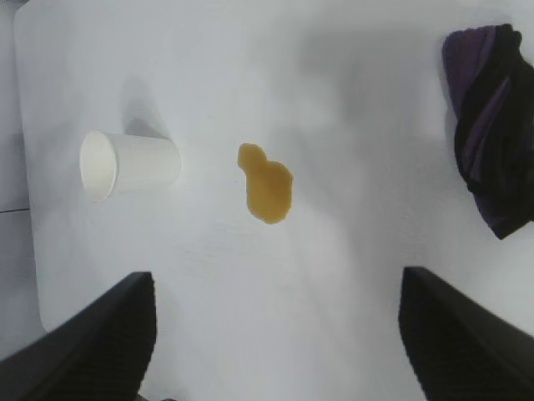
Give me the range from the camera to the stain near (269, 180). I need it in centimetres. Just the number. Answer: 37.2
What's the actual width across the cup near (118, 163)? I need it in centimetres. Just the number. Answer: 5.3
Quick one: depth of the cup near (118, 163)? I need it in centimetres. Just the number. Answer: 38.0
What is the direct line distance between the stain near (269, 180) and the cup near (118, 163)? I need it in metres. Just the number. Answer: 0.135
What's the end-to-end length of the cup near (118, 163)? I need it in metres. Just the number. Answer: 0.094
